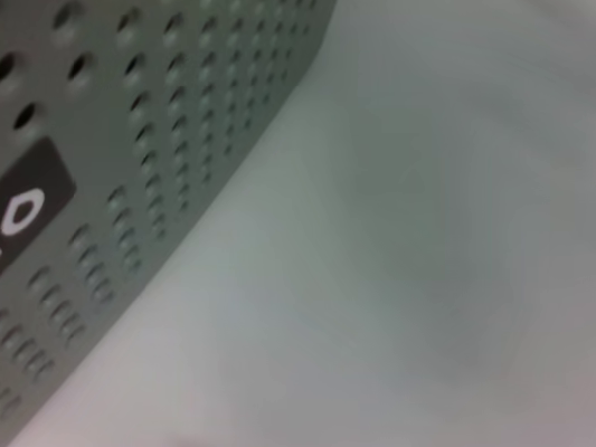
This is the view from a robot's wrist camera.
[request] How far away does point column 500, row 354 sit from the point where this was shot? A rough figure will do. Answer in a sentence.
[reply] The estimated depth of point column 500, row 354 from the camera is 8 in.
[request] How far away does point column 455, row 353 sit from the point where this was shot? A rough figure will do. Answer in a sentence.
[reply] The estimated depth of point column 455, row 353 from the camera is 8 in.
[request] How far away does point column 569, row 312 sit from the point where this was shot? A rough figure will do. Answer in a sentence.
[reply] The estimated depth of point column 569, row 312 from the camera is 9 in.
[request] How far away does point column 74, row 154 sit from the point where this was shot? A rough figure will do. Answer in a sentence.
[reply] The estimated depth of point column 74, row 154 from the camera is 4 in.
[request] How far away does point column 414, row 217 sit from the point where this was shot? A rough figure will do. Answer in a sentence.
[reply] The estimated depth of point column 414, row 217 from the camera is 9 in.
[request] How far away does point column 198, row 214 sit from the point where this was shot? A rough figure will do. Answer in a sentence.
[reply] The estimated depth of point column 198, row 214 from the camera is 8 in.
